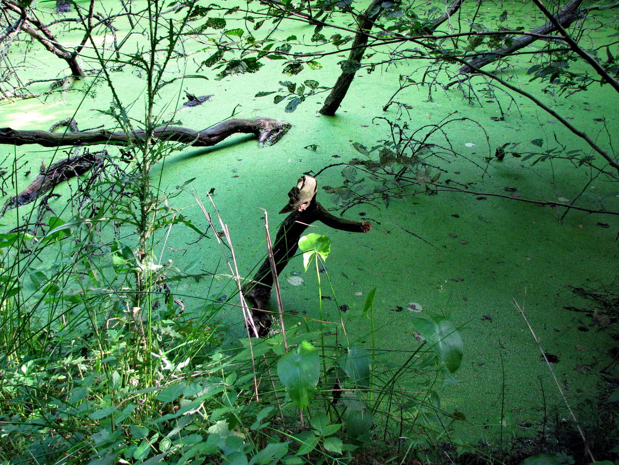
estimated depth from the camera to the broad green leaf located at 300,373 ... 169.5 cm.
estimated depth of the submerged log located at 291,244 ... 278.6 cm.
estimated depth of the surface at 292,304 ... 279.5 cm.
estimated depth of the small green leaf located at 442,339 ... 183.9 cm.
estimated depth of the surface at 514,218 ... 335.0 cm.
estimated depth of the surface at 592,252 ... 303.1 cm.
